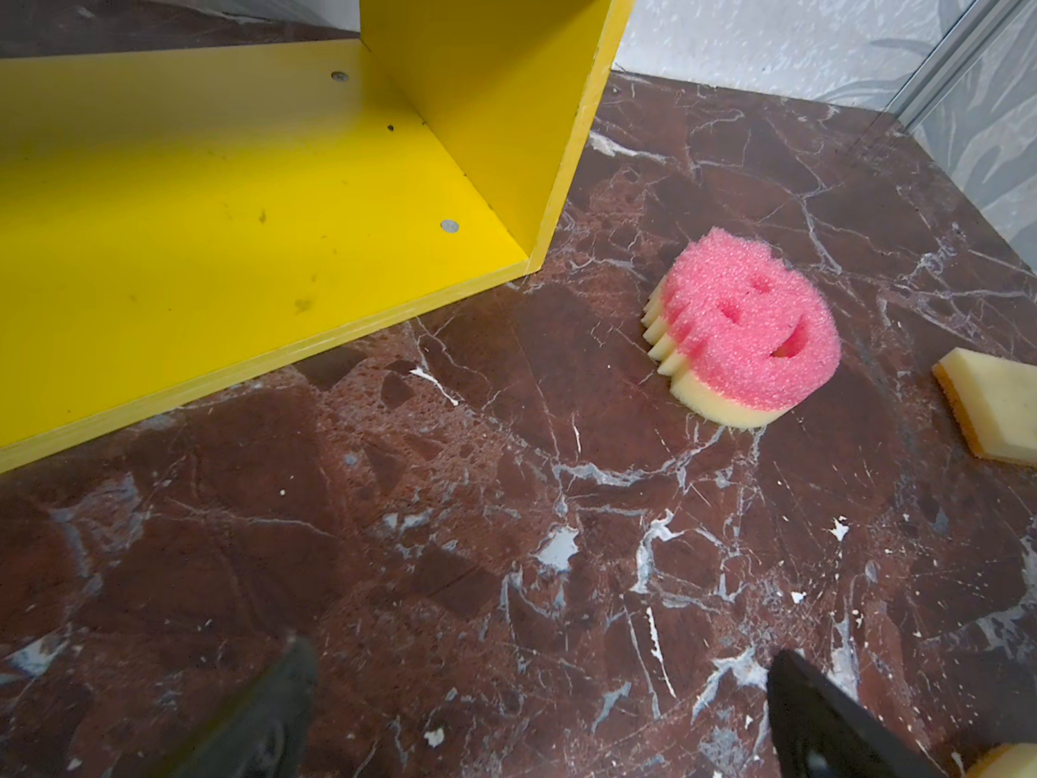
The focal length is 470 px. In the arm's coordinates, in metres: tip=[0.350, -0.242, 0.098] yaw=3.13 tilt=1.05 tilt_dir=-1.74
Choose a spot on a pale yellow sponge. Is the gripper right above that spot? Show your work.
Pale yellow sponge: at (1031, 419)
Spot straight below the gripper: (465, 703)
Offset right in the picture ≈ 0.359 m
Offset up in the picture ≈ 0.152 m
Picture right, in the arm's axes = (cos(yaw), sin(yaw)) = (cos(3.13), sin(3.13)) = (-1.000, 0.012)
Picture up, in the arm's axes = (-sin(yaw), cos(yaw)) = (-0.012, -1.000)
Move = offset right × picture right + offset up × picture up = 0.359 × (-1.000, 0.012) + 0.152 × (-0.012, -1.000) = (-0.361, -0.148) m
Target = tip + move = (0.350, -0.242) + (-0.361, -0.148) = (-0.011, -0.390) m
Distance to move = √((-0.361)² + (-0.148)²) = 0.390 m
Lined up (within 0.02 m)? 0.390 ≥ 0.02, so no
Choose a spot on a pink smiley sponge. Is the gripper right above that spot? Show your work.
Pink smiley sponge: at (741, 327)
Spot straight below the gripper: (465, 703)
Offset right in the picture ≈ 0.123 m
Offset up in the picture ≈ 0.156 m
Picture right, in the arm's axes = (cos(yaw), sin(yaw)) = (cos(3.13), sin(3.13)) = (-1.000, 0.012)
Picture up, in the arm's axes = (-sin(yaw), cos(yaw)) = (-0.012, -1.000)
Move = offset right × picture right + offset up × picture up = 0.123 × (-1.000, 0.012) + 0.156 × (-0.012, -1.000) = (-0.125, -0.155) m
Target = tip + move = (0.350, -0.242) + (-0.125, -0.155) = (0.225, -0.397) m
Distance to move = √((-0.125)² + (-0.155)²) = 0.199 m
Lined up (within 0.02 m)? 0.199 ≥ 0.02, so no
